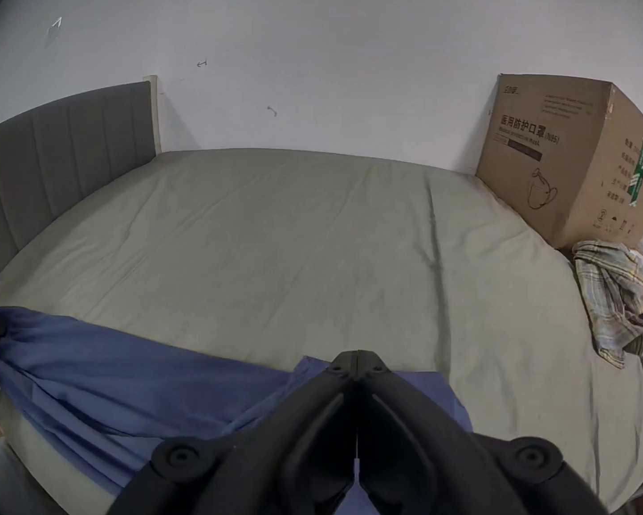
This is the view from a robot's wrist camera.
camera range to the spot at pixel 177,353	0.243 metres
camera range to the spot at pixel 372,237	0.463 metres
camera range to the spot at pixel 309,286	0.350 metres
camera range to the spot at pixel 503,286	0.361 metres
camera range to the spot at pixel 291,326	0.294 metres
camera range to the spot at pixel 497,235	0.508 metres
